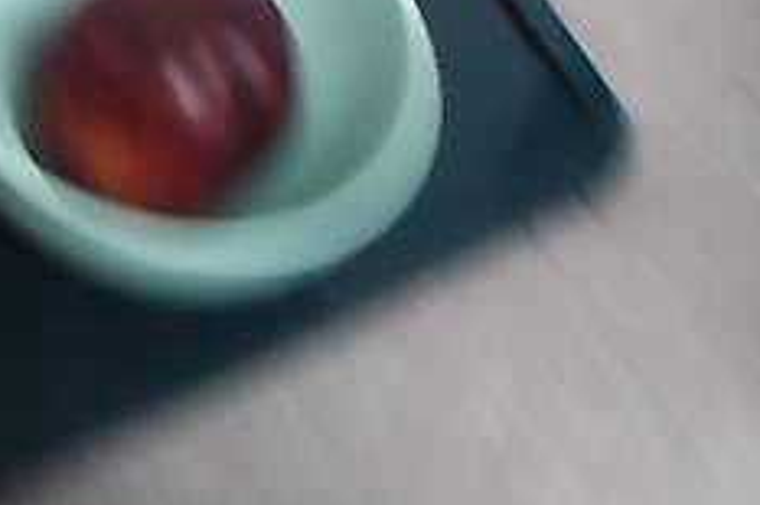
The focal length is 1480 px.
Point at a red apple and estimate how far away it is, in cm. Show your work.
Position in the image: (167, 76)
Edge pixels: (48, 50), (286, 119)
Apparent span = √((286 − 48)² + (119 − 50)²) = 248 px
Actual span ≈ 5.6 cm
Depth = focal length × actual span ÷ apparent span = 1480 × 5.6 ÷ 248 = 33.4 cm
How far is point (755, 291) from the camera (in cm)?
46.2
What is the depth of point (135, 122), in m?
0.339
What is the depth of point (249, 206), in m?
0.370
